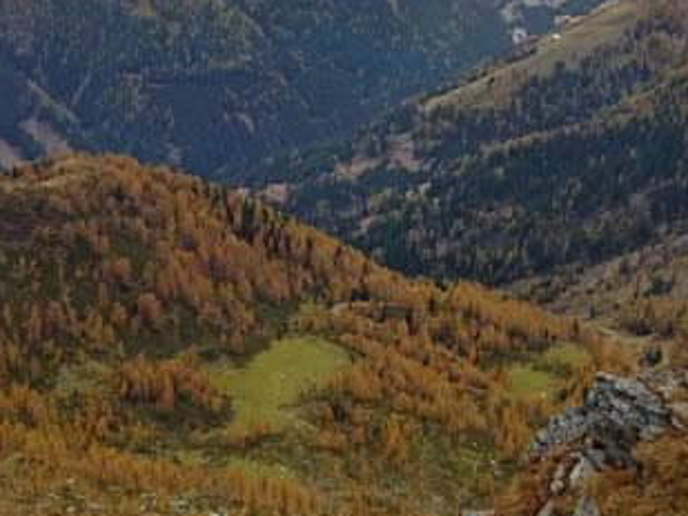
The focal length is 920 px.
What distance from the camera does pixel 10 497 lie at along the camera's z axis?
71957mm

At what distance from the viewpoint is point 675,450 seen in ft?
172

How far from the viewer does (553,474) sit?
60.4m

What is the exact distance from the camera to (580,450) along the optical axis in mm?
60462

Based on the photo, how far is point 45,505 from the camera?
2809 inches

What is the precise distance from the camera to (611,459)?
55568 mm
